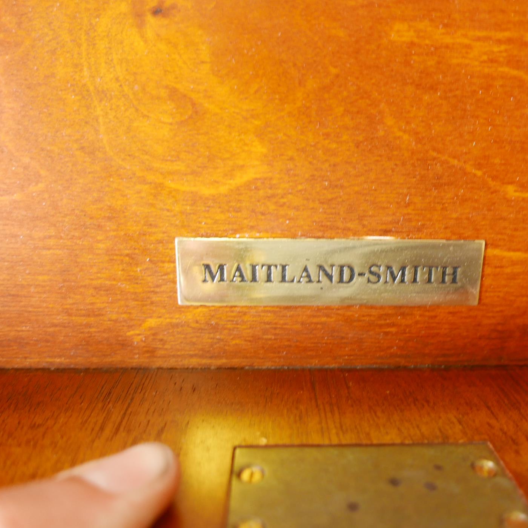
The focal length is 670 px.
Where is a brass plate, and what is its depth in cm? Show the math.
Position in the image: (328, 270)
Endpoints: (178, 270), (480, 273)
Apparent span = √((480 − 178)² + (273 − 270)²) = 302 px
Actual span ≈ 4.9 cm
Distance from the camera = focal length × actual span ÷ apparent span = 670 × 4.9 ÷ 302 = 10.9 cm
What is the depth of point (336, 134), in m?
0.10
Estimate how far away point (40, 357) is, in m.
0.11
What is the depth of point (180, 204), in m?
0.11
